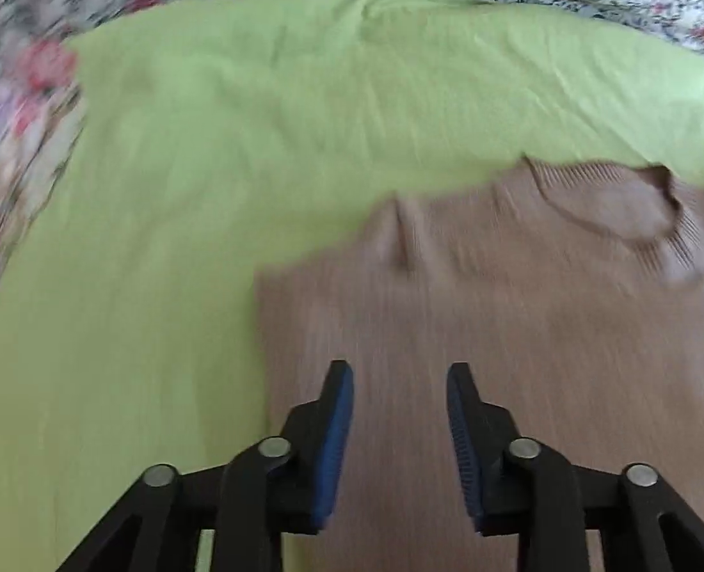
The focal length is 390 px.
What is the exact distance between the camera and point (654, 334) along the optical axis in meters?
0.181

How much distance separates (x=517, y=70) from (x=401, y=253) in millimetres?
221

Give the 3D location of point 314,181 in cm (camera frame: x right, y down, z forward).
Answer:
(-2.7, -7.1, 26.4)

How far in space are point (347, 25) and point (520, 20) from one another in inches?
6.27

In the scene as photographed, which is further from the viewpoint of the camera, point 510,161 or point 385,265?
point 510,161

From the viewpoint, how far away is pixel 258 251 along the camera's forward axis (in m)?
0.239

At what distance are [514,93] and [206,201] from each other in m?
0.259

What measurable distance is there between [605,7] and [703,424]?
0.369 m

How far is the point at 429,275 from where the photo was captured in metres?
0.192

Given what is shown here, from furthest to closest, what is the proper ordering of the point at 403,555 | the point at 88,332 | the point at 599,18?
the point at 599,18
the point at 88,332
the point at 403,555

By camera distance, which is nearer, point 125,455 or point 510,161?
point 125,455

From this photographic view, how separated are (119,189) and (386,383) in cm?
25.4

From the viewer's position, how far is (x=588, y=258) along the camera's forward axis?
0.210 m

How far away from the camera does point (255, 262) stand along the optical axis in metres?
0.235

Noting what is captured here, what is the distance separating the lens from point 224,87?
10.84 inches

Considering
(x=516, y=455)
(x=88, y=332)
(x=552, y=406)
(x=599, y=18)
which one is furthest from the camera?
(x=599, y=18)

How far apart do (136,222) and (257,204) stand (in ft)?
0.313

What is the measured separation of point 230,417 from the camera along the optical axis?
185 millimetres

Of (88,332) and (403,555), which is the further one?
(88,332)

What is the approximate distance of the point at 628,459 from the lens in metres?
0.147

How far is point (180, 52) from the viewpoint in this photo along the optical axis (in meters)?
0.269

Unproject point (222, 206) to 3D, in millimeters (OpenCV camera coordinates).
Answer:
(-89, -53, 256)

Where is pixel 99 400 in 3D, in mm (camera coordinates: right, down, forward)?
(-150, 68, 191)
